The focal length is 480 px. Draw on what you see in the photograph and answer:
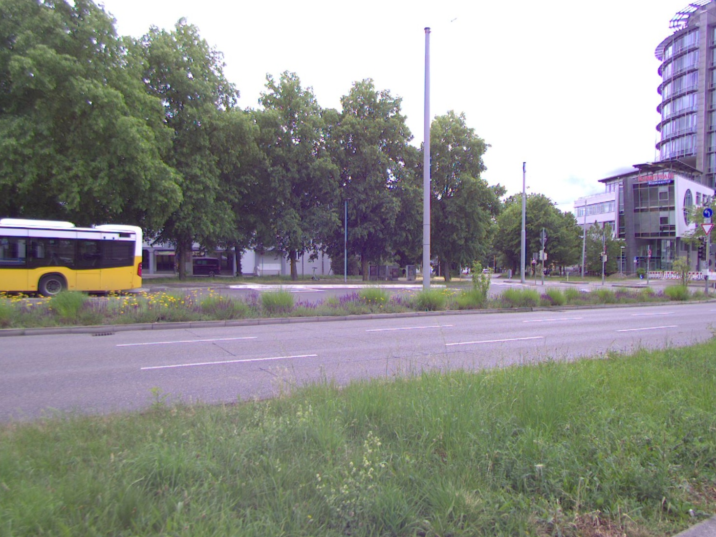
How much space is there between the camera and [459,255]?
42835 mm

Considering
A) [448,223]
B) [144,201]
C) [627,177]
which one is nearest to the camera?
[144,201]

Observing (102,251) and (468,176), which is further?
(468,176)

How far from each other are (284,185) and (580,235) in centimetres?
4619

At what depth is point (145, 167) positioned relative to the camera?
23108 mm

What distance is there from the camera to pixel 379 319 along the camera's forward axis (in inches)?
572

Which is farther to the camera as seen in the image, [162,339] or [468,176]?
[468,176]

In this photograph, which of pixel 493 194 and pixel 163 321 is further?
pixel 493 194

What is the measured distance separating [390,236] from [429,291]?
19.9 m

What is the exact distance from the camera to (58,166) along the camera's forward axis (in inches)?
845

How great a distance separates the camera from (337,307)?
16.2 m

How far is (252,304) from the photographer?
1617 cm

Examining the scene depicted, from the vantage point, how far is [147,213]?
25.3 meters

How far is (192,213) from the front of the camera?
1131 inches

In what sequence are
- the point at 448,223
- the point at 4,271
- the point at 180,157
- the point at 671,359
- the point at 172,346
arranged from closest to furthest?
the point at 671,359
the point at 172,346
the point at 4,271
the point at 180,157
the point at 448,223

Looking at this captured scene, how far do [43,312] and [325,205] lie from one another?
2532 centimetres

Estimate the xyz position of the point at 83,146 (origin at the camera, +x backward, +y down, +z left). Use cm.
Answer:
(-2247, -554, 1300)

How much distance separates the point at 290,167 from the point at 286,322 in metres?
21.5

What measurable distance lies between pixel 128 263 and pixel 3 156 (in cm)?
664

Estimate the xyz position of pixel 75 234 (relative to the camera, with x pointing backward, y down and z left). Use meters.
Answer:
(-19.94, -1.35, 11.84)

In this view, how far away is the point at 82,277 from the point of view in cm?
2010

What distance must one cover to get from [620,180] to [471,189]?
4774cm

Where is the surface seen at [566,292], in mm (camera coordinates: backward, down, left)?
(-23090, 1117, -9892)
